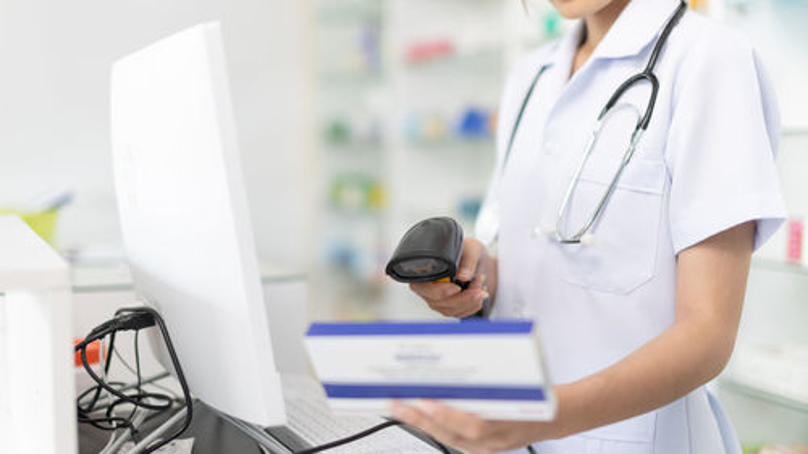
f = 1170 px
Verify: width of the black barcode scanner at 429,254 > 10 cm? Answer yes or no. No.
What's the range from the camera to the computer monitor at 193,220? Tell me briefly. Roughly 105.6 cm.
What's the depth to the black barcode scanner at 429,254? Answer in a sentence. It's 110.3 cm away.
